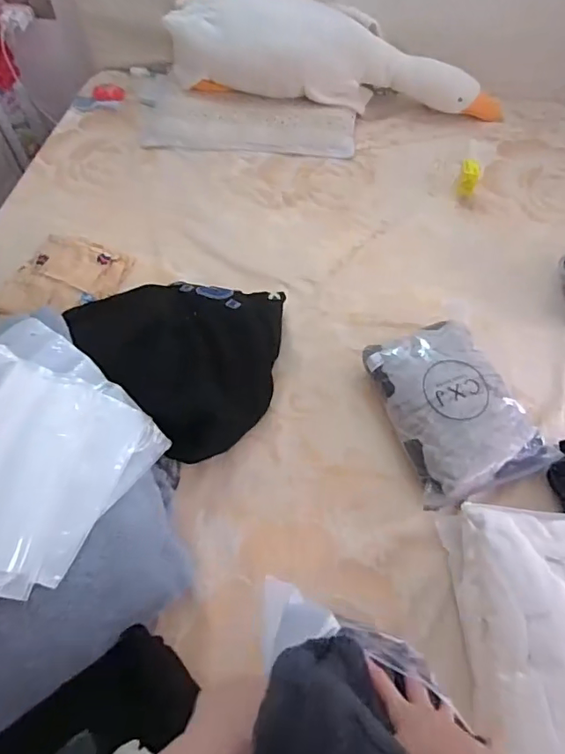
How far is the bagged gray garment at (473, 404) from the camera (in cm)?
105.7
